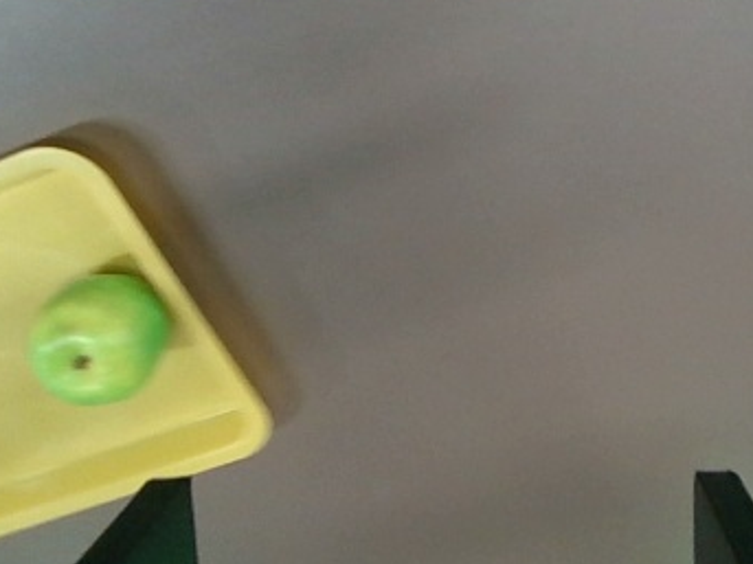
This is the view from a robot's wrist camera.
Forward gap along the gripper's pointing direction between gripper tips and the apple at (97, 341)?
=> 34.8 centimeters more.
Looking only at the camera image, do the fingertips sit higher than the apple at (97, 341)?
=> No.
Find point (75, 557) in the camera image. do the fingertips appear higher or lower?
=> The fingertips are higher in the camera image.
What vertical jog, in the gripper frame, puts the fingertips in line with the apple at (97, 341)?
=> Shift 7.9 centimeters down.
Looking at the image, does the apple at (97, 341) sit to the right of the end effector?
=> no
